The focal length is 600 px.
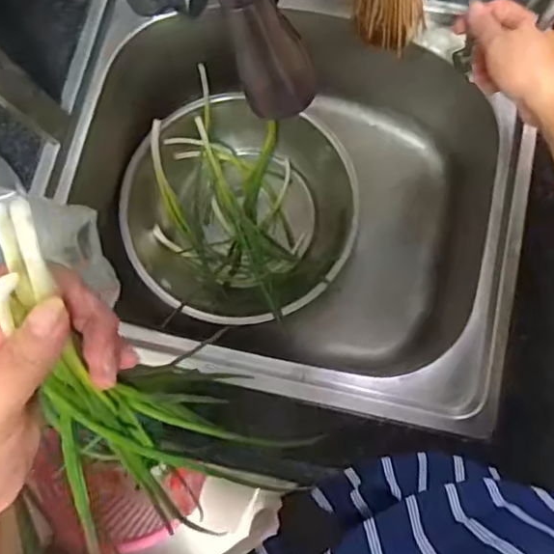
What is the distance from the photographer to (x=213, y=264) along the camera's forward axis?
28.79 inches

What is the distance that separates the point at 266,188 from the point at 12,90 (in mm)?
345

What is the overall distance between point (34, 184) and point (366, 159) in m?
0.388

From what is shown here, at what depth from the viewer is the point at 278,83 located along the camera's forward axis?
37.7cm

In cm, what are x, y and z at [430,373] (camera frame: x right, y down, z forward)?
(14.2, 8.3, 55.1)

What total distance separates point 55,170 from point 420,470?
16.59 inches

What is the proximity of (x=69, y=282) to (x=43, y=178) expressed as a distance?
350 mm

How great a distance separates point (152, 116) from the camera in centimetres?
68.9

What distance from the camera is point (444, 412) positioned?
53.1 cm

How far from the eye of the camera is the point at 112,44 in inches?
23.71

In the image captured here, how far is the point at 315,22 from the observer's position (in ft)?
2.370

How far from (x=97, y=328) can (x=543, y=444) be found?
1.285 ft

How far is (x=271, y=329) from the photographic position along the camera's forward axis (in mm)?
662

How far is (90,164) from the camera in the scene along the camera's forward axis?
2.127ft

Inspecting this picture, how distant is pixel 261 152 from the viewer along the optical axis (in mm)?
754

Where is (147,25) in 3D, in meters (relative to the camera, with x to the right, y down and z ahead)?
(-0.135, -0.270, 0.622)

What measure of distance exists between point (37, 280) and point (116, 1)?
0.449 m

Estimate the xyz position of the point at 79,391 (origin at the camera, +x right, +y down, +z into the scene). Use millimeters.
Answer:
(-96, 53, 310)
